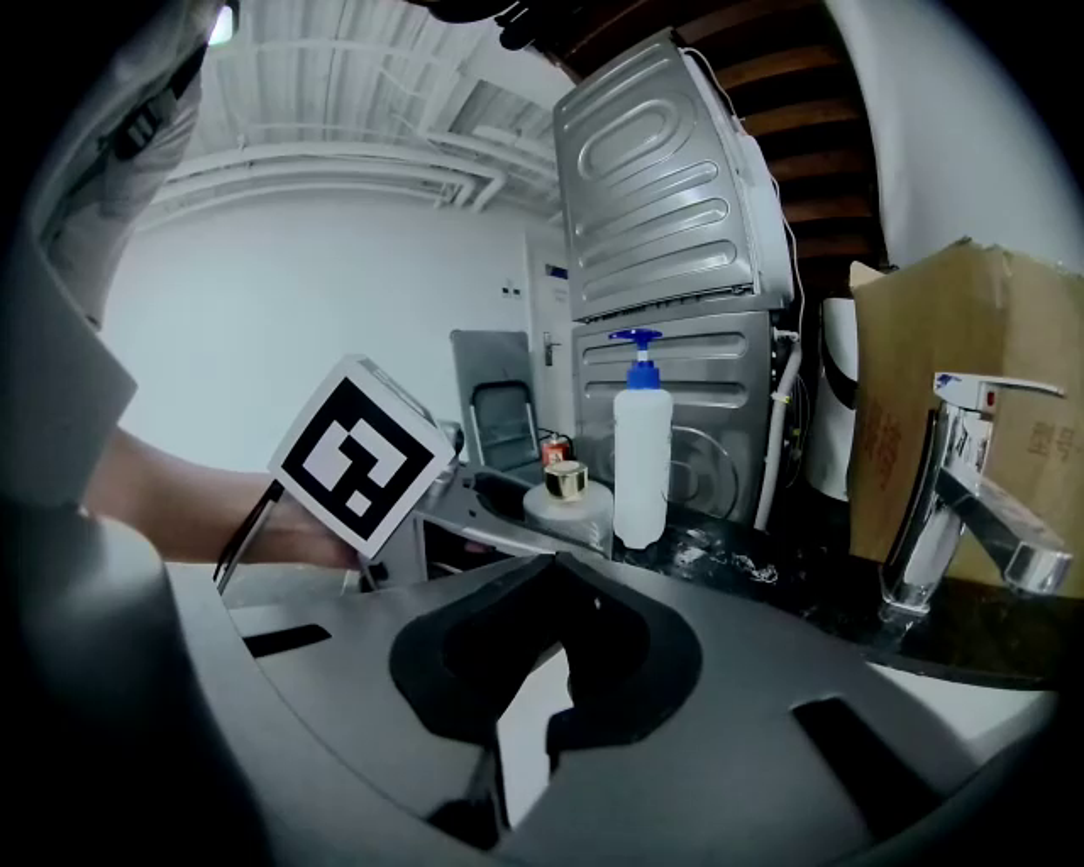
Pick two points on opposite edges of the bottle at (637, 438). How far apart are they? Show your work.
Physical size ≈ 4.7 cm
Edge pixels: (614, 439), (669, 438)
Size in pixels = sqrt((669 - 614)^2 + (439 - 438)^2) = 55 px
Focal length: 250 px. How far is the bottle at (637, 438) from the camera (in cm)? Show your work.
Depth = focal length * physical size / size in pixels = 250 * 4.7 / 55 = 21.4 cm
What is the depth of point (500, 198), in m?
1.747
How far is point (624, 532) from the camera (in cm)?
23.5
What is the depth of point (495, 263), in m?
1.895
